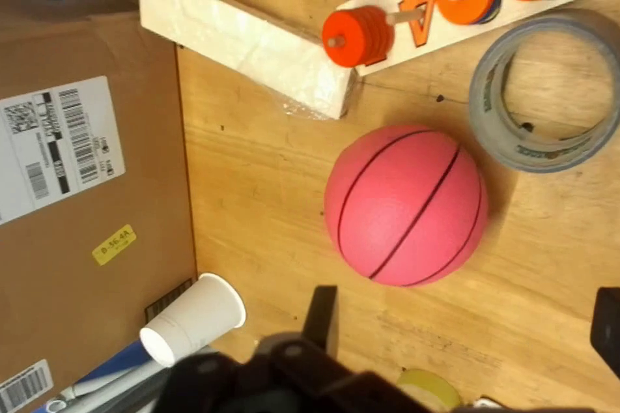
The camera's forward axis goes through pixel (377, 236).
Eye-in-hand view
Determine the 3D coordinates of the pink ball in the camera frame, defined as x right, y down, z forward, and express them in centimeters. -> (1.8, -2.2, 30.3)
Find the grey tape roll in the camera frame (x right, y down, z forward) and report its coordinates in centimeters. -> (10.4, -5.5, 31.5)
